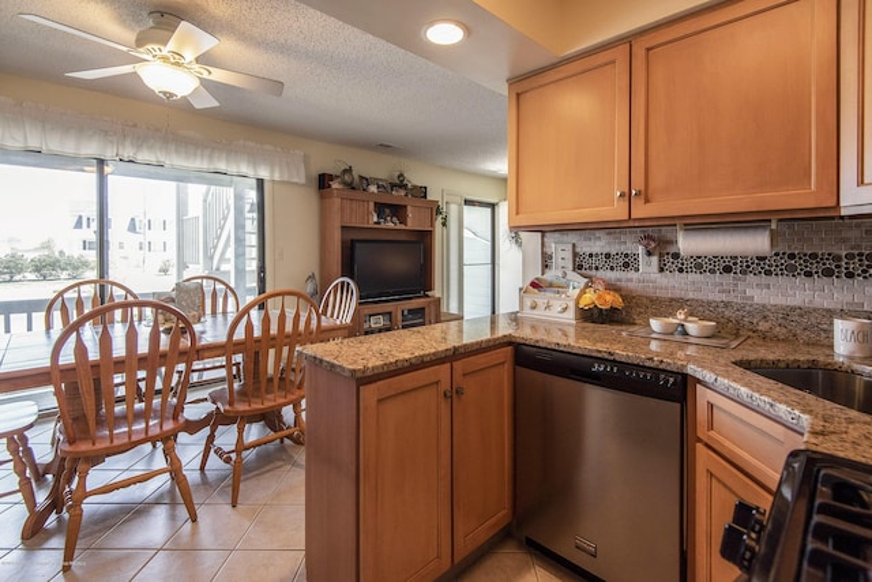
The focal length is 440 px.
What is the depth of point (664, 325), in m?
1.692
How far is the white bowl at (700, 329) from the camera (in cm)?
163.4
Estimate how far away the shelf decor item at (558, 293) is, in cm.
212.9
